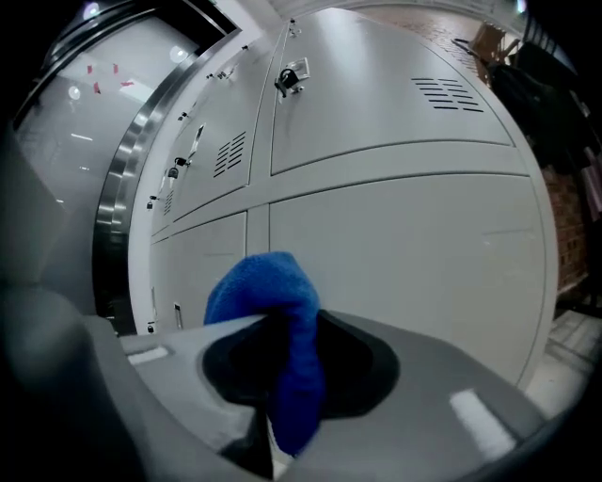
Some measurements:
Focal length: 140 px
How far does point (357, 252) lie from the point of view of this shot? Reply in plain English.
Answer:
In camera coordinates, point (357, 252) has a depth of 3.8 inches.
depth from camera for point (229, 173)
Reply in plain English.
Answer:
The z-distance from the camera to point (229, 173) is 6.9 inches.
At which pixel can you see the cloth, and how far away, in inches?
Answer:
(273, 311), 3.4 inches
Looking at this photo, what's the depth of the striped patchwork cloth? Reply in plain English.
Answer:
I don't see the striped patchwork cloth anywhere in the frame.
